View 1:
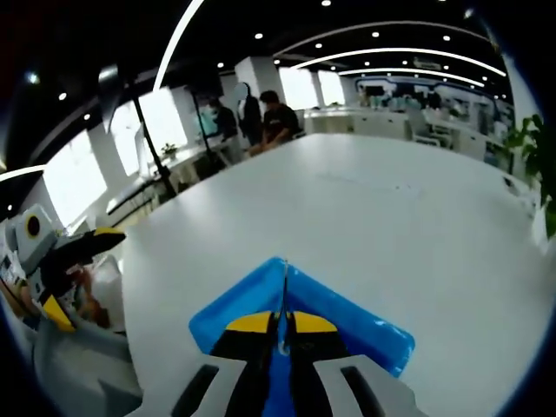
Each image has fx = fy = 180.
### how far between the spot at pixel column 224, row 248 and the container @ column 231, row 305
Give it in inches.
6.3 in

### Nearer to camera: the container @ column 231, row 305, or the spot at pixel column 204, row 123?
The container @ column 231, row 305

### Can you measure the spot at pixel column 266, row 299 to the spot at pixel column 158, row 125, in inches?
173.2 in

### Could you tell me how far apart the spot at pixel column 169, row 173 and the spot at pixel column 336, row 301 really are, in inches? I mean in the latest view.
37.0 in

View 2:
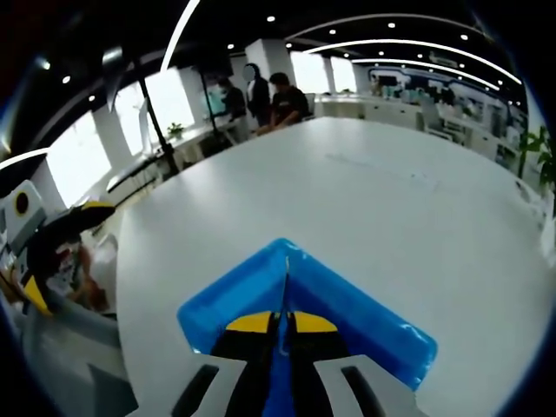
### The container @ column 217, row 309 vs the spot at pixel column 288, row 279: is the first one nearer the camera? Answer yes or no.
Yes

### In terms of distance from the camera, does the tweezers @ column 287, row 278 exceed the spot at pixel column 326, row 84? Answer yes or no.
No

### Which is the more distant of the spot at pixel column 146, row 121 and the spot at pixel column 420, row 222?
The spot at pixel column 146, row 121

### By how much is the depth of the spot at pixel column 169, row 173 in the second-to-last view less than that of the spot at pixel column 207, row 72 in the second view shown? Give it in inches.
17.6 in

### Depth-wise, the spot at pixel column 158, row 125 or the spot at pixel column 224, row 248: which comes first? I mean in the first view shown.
The spot at pixel column 224, row 248

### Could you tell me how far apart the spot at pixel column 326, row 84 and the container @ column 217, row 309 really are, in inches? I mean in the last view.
249.1 in

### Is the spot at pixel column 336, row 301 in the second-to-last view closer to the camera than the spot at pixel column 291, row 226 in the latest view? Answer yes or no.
Yes

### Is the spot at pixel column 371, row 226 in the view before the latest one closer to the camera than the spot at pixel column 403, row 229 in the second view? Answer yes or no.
No

